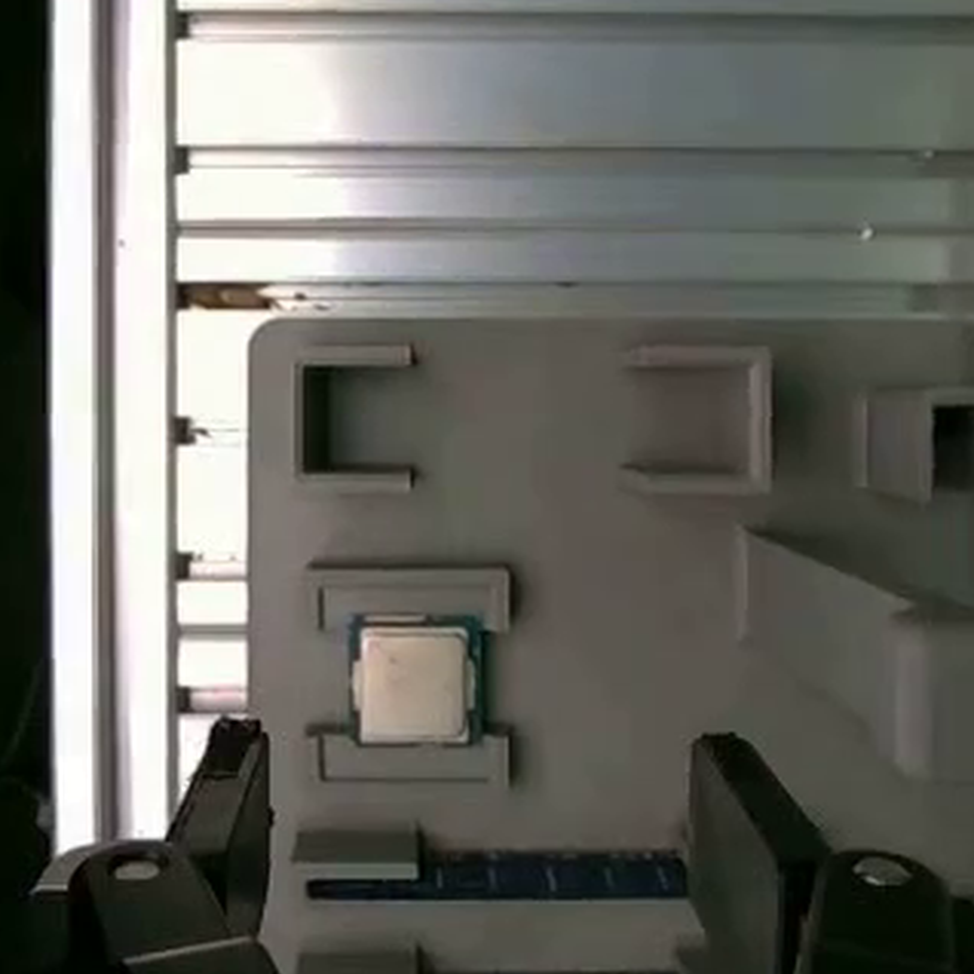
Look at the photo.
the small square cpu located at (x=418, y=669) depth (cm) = 34.0
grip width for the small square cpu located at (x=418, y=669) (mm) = 36
